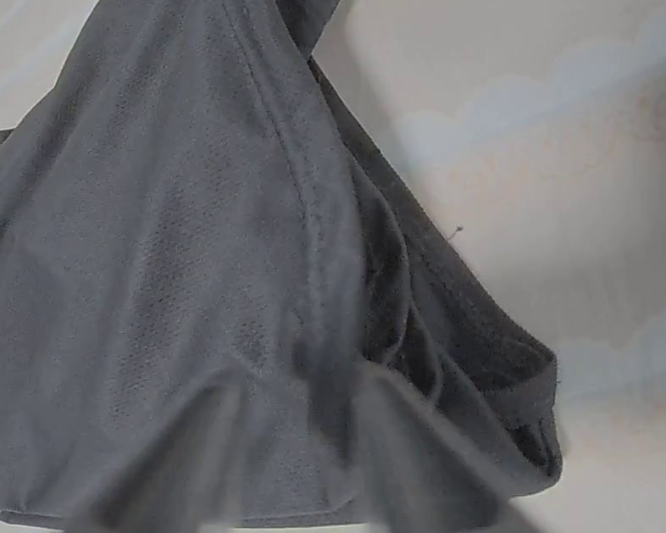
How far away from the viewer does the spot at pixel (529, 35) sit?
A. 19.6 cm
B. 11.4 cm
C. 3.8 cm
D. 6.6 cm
B
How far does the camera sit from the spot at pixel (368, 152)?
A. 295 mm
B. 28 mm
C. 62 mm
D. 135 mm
D
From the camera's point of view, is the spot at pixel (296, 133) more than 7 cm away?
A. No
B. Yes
B
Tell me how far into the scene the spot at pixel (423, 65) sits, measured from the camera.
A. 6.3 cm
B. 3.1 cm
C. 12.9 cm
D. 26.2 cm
C
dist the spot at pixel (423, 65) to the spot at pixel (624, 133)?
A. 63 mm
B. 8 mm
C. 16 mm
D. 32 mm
A
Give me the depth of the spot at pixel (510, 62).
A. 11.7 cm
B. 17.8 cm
A
